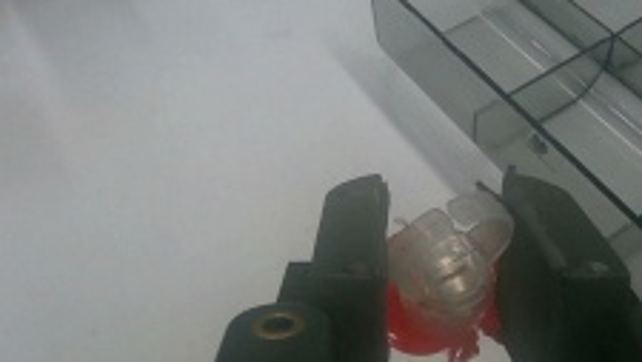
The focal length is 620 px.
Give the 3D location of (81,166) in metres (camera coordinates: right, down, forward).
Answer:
(-0.089, -0.005, 0.247)

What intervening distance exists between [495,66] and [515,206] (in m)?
0.16

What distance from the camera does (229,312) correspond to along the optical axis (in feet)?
0.66

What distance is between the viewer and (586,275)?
7.0cm

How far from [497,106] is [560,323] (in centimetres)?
11.8

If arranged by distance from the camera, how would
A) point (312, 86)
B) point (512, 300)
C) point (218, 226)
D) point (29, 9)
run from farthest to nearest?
1. point (29, 9)
2. point (312, 86)
3. point (218, 226)
4. point (512, 300)

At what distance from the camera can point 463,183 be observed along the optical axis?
0.700ft

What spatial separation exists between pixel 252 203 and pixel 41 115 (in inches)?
4.05

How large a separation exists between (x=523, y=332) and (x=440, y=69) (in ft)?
0.44

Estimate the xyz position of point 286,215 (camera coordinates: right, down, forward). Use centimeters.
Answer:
(-1.1, 1.2, 21.8)

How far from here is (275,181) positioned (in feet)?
0.75

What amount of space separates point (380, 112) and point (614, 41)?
8.7 cm

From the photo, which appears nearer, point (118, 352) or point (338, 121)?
point (118, 352)

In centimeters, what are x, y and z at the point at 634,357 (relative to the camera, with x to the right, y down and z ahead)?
(3.5, 1.9, 6.3)

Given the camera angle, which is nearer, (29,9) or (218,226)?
(218,226)

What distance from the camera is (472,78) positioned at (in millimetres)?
186

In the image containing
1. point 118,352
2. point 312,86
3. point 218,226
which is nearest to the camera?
point 118,352

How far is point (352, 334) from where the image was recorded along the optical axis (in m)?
0.08

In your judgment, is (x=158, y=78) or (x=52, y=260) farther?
(x=158, y=78)

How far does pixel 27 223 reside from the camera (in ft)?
0.77

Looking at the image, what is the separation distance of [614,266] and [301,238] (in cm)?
14.7

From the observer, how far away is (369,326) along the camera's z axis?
7.7 centimetres

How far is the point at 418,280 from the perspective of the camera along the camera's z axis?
0.09 meters
